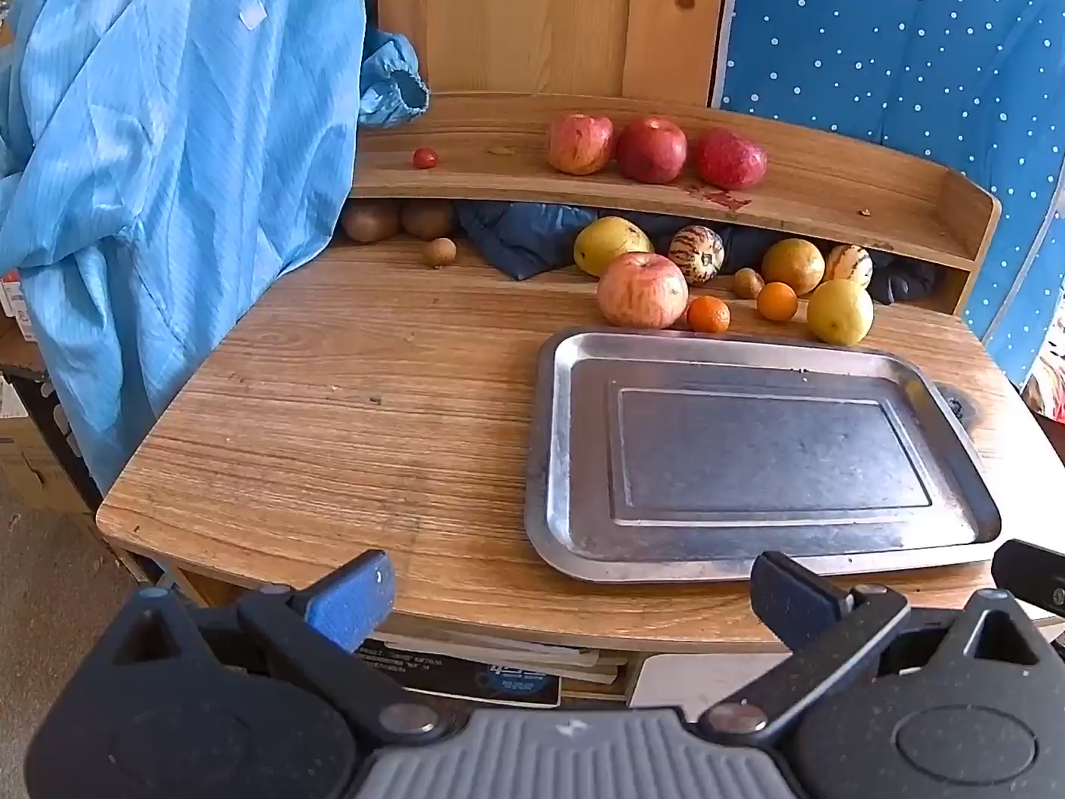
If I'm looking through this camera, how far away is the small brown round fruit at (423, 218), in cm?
Depth: 50.8 cm.
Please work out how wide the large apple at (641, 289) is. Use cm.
Just about 6.7 cm.
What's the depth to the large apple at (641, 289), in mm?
Approximately 393 mm.
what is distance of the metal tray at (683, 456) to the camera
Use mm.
332 mm, roughly.
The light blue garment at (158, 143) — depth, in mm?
Maybe 269 mm.
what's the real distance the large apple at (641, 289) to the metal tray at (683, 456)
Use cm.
roughly 13.1 cm
